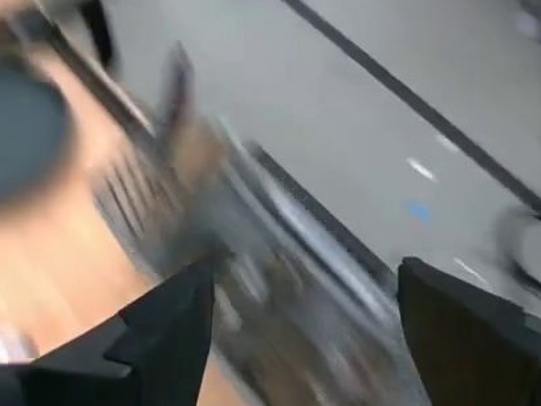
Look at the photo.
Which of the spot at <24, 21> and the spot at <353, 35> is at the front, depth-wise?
I'd say the spot at <24, 21>.
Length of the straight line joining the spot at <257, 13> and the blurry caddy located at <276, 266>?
It's about 171.9 cm.
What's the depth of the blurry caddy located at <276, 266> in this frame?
The camera is 31.3 cm from the blurry caddy located at <276, 266>.
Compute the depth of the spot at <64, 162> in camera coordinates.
Estimated at 49.1 cm.
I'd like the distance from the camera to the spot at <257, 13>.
Looks like 180.6 cm.
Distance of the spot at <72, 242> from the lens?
Somewhere near 45.4 cm.
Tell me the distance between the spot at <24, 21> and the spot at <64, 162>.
Around 21.6 cm, point to point.
